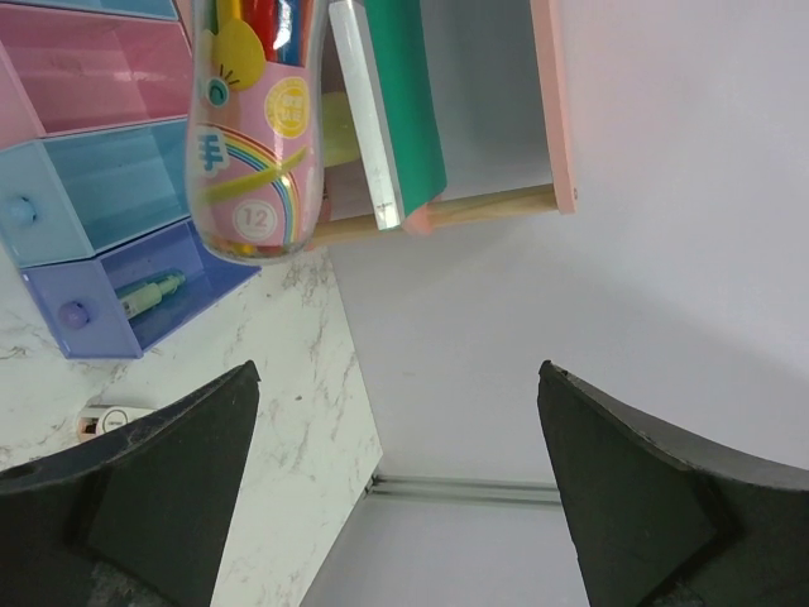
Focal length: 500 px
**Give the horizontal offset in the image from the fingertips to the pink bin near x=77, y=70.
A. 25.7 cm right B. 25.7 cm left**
B

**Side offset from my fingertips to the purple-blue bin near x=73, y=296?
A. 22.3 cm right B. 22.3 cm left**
B

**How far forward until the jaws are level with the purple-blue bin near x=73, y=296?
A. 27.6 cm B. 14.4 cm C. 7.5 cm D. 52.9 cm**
B

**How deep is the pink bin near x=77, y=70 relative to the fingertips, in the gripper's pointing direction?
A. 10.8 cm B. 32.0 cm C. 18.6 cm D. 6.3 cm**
B

